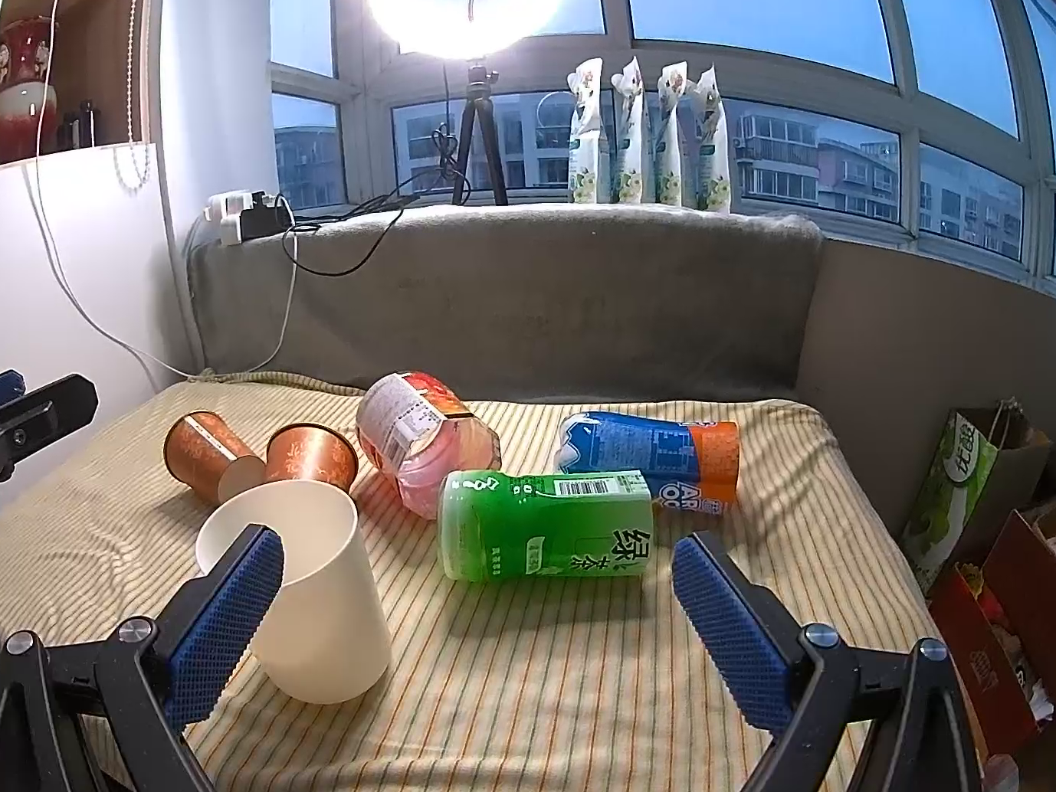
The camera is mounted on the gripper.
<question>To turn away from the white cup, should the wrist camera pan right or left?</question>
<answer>right</answer>
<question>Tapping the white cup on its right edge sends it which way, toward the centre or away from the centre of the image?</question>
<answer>away from the centre</answer>
